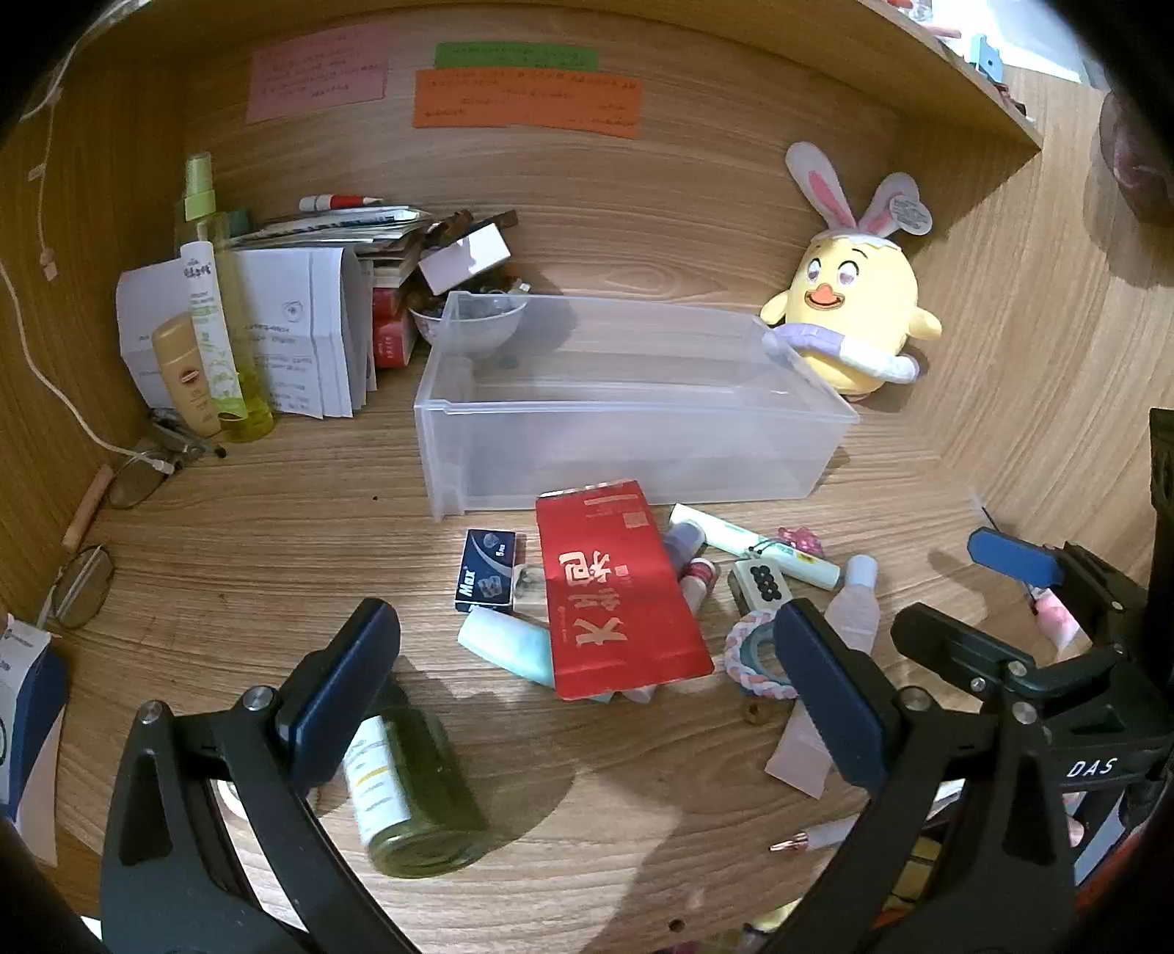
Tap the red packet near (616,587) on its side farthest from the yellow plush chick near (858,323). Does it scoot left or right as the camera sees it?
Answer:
right
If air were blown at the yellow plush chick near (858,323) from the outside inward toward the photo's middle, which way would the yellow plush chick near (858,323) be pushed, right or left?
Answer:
left
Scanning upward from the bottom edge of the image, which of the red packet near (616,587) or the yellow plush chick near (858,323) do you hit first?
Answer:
the red packet
